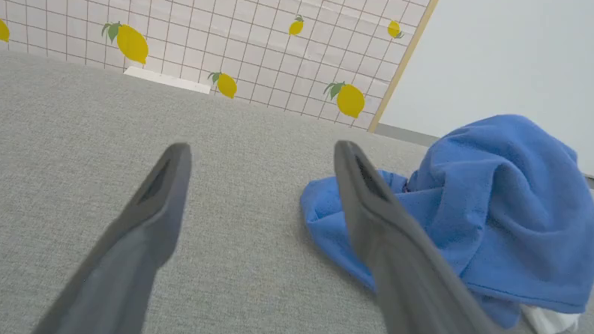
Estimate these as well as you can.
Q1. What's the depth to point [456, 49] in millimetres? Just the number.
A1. 1126

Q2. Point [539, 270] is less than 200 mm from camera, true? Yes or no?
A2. no

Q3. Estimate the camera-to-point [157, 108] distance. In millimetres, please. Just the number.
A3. 364

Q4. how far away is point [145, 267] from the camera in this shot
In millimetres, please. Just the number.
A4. 72

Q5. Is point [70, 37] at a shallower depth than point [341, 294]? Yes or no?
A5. no

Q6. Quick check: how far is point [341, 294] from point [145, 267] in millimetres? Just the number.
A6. 198

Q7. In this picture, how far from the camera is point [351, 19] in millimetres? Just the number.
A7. 867

